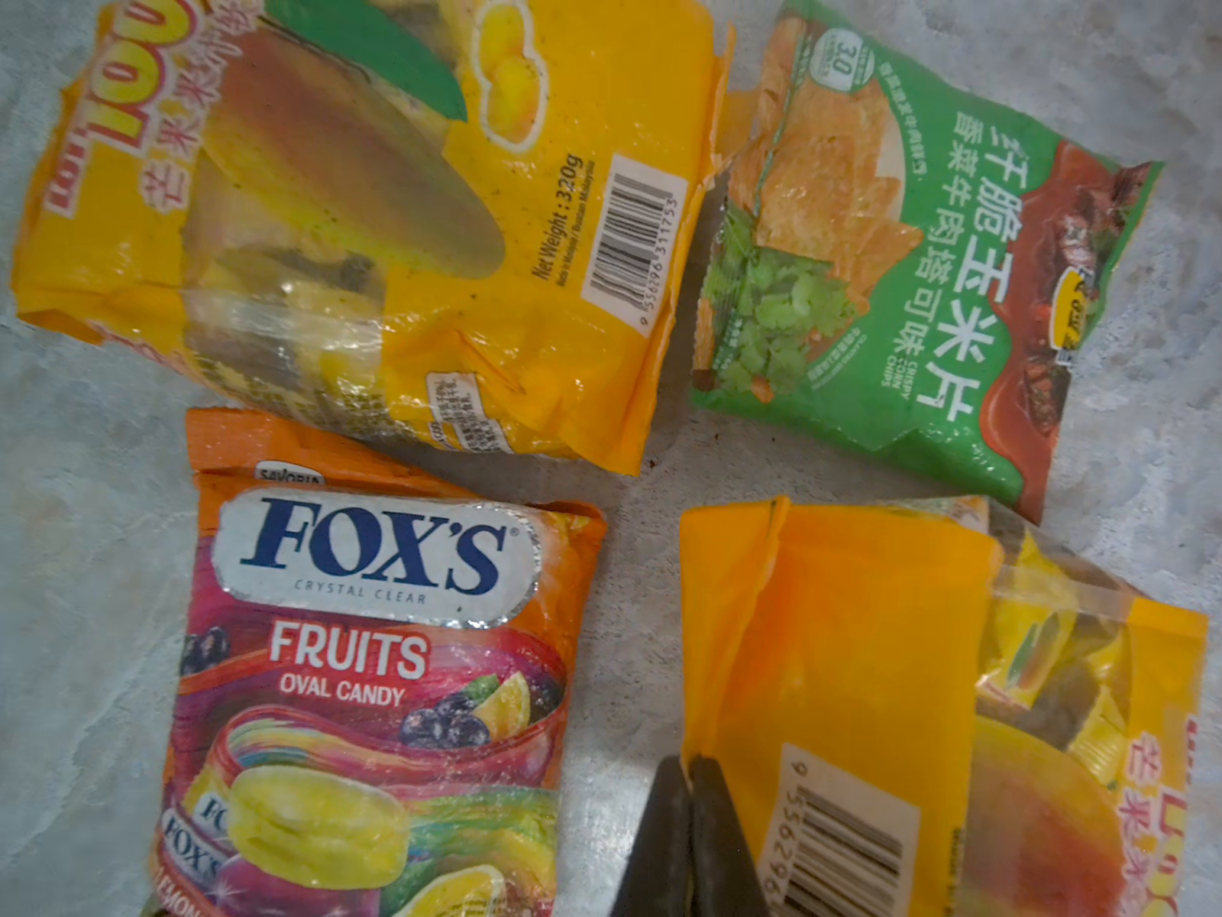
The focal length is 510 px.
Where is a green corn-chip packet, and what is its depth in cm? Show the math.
Pixel: (908, 261)
Opposite edges: (726, 192), (1100, 322)
Size in the image = √((1100 - 726)² + (322 - 192)²) = 396 px
Actual size ≈ 13.5 cm
Depth = focal length × actual size / size in the image = 510 × 13.5 / 396 = 17.4 cm
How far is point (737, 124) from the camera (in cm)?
15.6
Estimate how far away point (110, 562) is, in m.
0.180
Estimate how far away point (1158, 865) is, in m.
0.114
